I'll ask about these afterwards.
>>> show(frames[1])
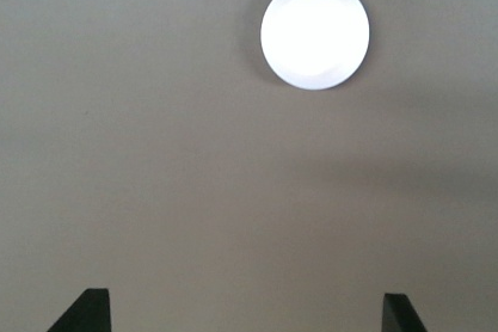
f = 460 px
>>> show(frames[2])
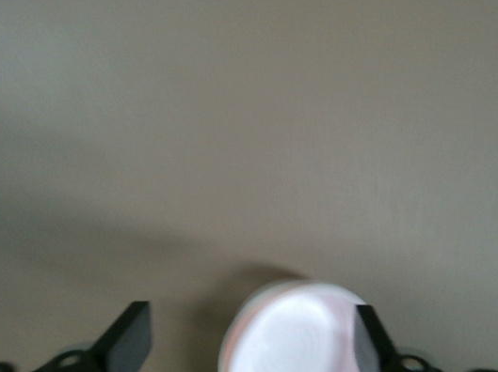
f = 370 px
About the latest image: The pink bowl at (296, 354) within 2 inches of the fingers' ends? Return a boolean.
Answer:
false
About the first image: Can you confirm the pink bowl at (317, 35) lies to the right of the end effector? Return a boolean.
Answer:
true
